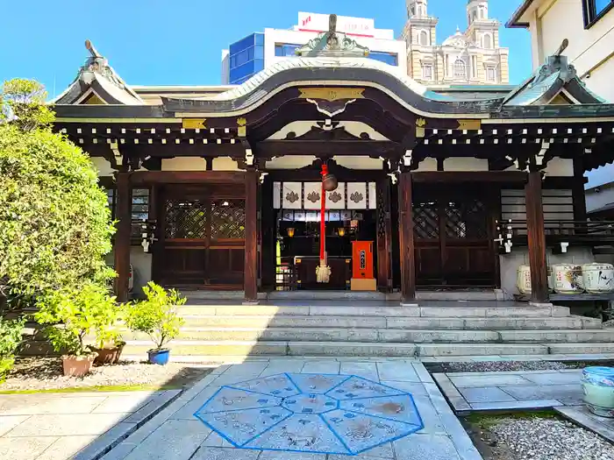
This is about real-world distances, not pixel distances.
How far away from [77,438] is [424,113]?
6.97 m

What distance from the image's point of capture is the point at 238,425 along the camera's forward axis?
11.8 feet

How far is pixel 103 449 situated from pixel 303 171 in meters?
7.68

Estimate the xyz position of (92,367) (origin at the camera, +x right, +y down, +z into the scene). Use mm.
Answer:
(-3095, 1987, 5582)

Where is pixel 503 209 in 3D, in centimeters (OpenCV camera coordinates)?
(510, -52, 1002)

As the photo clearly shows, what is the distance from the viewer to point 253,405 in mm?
4125

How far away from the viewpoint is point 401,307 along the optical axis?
301 inches

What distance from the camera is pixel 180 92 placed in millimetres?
12664

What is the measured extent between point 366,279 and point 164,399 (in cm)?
739

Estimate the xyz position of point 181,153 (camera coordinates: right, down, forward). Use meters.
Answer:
(-2.80, -1.70, 8.59)

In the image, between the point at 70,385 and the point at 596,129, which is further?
the point at 596,129

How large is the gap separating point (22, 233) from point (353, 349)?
5011mm

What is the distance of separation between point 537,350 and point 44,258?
298 inches

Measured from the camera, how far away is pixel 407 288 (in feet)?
26.0

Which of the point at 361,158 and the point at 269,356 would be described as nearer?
the point at 269,356

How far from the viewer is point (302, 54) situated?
324 inches

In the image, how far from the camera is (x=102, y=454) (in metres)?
3.09

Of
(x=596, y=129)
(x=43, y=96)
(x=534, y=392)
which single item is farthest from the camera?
(x=596, y=129)

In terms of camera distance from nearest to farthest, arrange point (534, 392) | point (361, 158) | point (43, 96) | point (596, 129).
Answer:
1. point (534, 392)
2. point (43, 96)
3. point (596, 129)
4. point (361, 158)

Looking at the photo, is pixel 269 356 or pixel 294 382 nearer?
pixel 294 382

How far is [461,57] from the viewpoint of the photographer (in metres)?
59.4

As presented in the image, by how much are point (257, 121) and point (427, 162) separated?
450 centimetres

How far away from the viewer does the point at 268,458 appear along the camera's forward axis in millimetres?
3002
